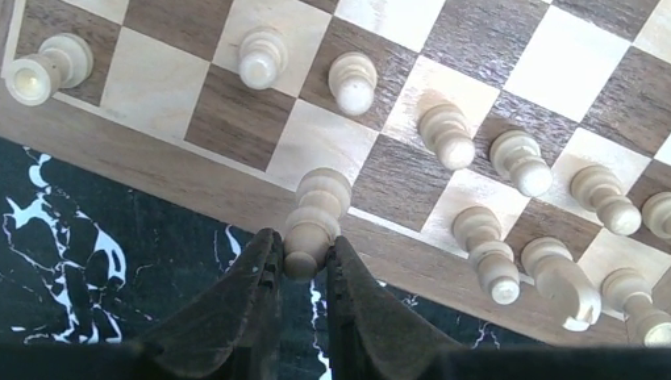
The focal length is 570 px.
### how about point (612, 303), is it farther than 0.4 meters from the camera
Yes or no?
no

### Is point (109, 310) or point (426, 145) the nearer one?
point (426, 145)

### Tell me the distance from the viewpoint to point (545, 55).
about 0.186 meters

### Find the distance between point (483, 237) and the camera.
about 0.198 meters

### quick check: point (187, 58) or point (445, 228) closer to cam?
point (187, 58)

